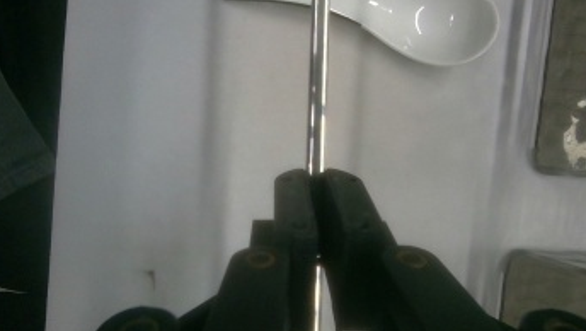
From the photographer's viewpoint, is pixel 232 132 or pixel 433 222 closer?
pixel 232 132

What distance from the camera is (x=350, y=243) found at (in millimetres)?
72

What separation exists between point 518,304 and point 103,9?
0.26 metres

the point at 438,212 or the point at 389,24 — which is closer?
the point at 389,24

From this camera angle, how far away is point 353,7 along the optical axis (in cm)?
17.9

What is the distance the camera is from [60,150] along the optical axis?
0.543ft

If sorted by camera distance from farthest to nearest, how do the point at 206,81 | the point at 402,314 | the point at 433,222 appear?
1. the point at 433,222
2. the point at 206,81
3. the point at 402,314

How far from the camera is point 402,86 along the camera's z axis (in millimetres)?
200

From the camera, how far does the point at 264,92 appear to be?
18.4cm

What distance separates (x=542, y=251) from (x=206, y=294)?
0.636 ft

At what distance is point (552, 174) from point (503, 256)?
5.7cm

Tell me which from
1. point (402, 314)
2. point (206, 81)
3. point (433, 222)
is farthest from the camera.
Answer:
point (433, 222)

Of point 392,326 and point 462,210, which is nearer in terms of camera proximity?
point 392,326

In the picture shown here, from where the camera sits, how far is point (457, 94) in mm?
207

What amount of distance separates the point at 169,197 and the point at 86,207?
0.04 m

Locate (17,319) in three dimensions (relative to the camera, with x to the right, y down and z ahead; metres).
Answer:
(-0.220, 0.123, 0.284)

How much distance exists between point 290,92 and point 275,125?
18 millimetres

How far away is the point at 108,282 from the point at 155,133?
74mm

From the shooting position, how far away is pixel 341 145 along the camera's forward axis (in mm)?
194

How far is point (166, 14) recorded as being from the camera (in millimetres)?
172

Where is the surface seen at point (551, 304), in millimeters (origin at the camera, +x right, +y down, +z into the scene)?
(128, 69, 184)

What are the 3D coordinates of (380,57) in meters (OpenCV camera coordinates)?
(0.046, -0.057, 0.196)

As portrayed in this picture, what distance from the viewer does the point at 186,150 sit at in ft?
0.58
